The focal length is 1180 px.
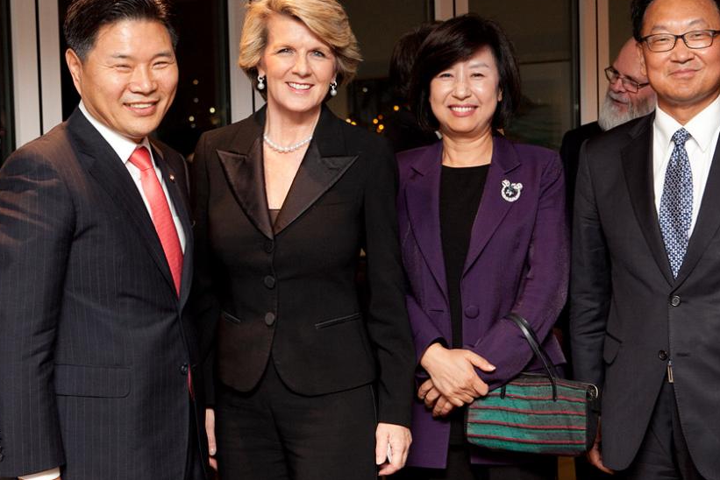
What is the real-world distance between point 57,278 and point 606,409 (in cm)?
136

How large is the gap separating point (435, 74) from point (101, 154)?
0.99 m

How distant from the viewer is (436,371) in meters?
2.87

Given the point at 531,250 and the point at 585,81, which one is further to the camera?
the point at 585,81

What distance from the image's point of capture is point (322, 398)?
2.71m

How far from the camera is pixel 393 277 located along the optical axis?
2.76 m

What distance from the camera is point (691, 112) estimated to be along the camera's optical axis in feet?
9.13

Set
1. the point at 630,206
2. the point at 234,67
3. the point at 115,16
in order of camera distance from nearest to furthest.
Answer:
the point at 115,16
the point at 630,206
the point at 234,67

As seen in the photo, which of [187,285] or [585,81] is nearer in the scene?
[187,285]

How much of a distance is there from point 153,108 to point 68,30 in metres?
0.23

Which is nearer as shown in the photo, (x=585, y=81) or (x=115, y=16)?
(x=115, y=16)

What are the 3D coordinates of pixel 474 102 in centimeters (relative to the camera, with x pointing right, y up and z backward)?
(29, 35, -296)

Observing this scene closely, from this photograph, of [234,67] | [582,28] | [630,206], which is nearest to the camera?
[630,206]

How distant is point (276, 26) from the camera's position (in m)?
2.76

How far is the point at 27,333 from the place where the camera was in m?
2.21

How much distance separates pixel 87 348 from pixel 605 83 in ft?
13.4

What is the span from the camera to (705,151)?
2757 millimetres

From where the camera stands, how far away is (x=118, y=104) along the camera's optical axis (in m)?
2.37

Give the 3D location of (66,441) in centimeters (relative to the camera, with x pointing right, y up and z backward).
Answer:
(-57, -39, -230)

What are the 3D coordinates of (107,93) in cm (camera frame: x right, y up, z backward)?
(-50, 29, -236)

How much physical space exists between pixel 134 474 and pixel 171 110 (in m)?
2.45

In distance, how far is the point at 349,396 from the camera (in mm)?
2726

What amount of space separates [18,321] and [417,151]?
1250 mm
